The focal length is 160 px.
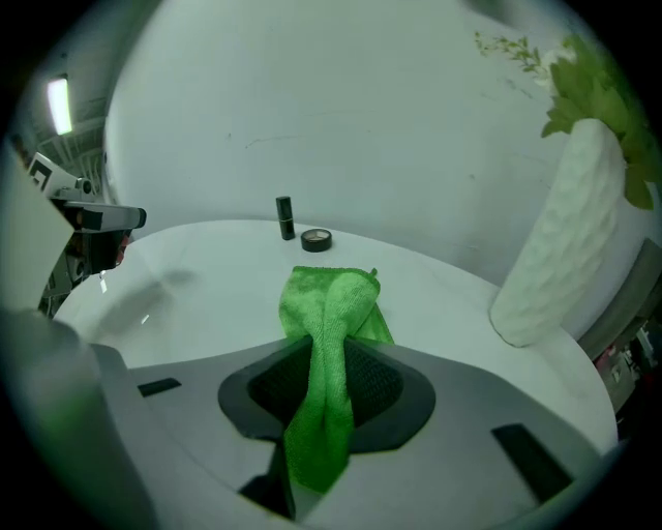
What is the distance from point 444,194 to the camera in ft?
0.719

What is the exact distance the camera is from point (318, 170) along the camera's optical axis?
270 millimetres

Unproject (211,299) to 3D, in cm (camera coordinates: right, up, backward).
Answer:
(-14.8, -4.5, -16.1)

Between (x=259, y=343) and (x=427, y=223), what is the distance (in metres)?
0.310

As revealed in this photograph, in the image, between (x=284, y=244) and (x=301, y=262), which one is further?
(x=284, y=244)

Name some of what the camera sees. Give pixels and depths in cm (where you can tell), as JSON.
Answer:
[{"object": "cloth", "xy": [328, 341], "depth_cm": 10.3}, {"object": "white vase", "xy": [559, 249]}]

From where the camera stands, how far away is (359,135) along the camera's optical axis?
214 millimetres

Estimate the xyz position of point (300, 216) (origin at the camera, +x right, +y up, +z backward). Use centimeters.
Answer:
(-7.0, 10.3, -33.6)

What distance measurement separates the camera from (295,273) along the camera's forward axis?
14.2 centimetres

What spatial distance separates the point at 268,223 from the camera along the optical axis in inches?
13.42

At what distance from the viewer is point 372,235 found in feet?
1.002

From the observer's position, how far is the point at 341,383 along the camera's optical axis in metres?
0.092

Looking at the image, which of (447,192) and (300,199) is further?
(300,199)

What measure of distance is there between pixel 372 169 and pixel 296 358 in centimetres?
28.3

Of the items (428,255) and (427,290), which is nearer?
(427,290)

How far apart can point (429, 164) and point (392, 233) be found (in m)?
0.140

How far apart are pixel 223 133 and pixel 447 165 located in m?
0.484

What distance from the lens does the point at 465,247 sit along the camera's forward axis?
24.9 cm
